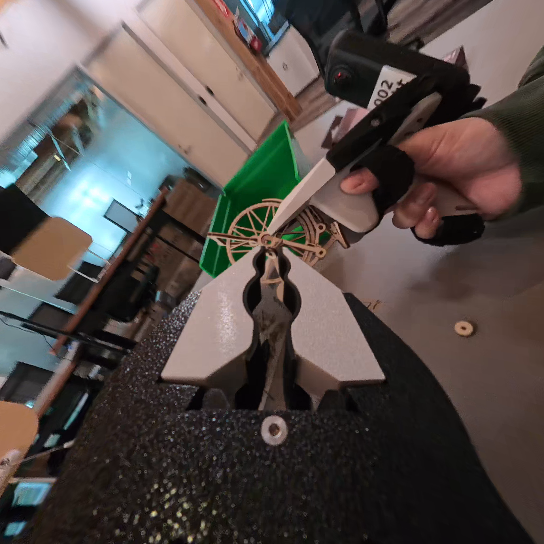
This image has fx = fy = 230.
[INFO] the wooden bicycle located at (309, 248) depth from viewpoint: 0.6 ft.
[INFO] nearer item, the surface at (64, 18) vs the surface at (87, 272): The surface at (87, 272).
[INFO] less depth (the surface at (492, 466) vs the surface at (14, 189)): The surface at (492, 466).
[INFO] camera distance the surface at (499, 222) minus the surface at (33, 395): -5.4 ft.
